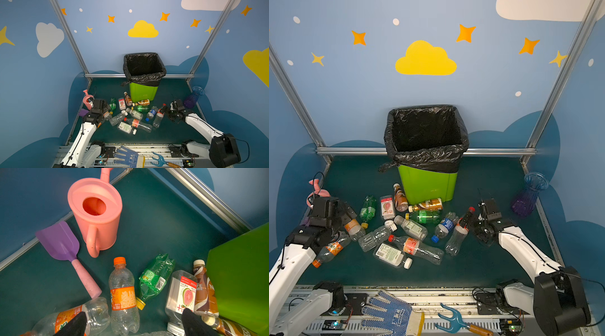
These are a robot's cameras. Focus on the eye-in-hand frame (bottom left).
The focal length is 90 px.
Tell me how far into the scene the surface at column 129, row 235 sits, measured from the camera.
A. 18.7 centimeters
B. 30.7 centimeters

B

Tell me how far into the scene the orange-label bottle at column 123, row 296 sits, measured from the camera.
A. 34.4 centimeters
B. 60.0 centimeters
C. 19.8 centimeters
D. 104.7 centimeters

C

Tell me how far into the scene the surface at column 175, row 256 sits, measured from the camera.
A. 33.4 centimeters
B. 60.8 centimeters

A

